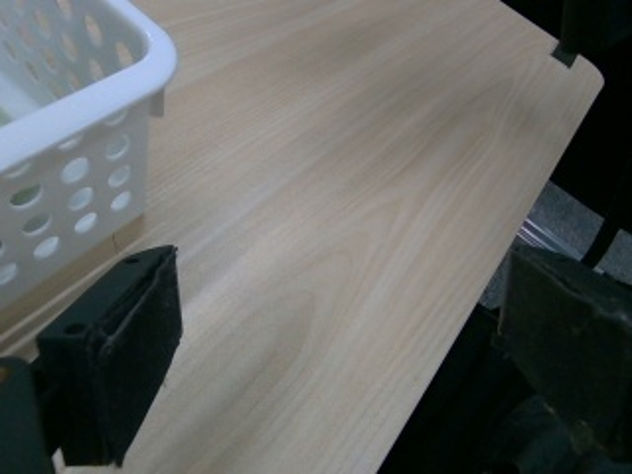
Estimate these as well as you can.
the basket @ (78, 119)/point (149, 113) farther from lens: Point (149, 113).
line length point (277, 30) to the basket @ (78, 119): 0.22 m.
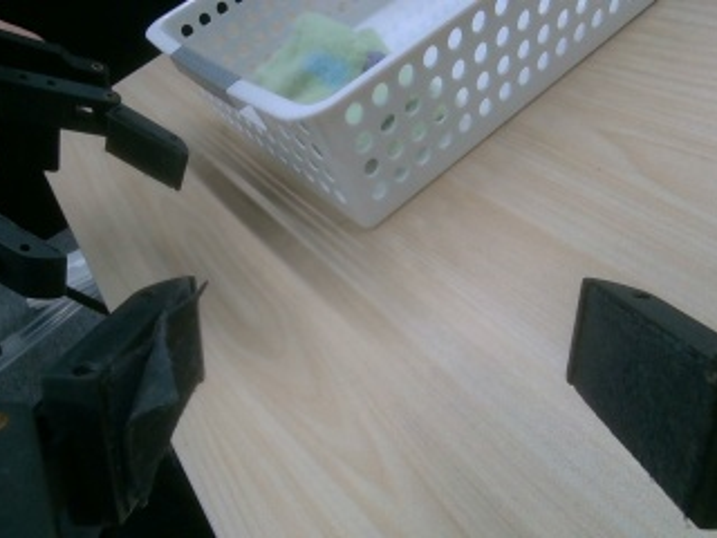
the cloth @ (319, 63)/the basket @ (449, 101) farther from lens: The cloth.
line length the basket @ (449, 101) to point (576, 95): 0.09 m.
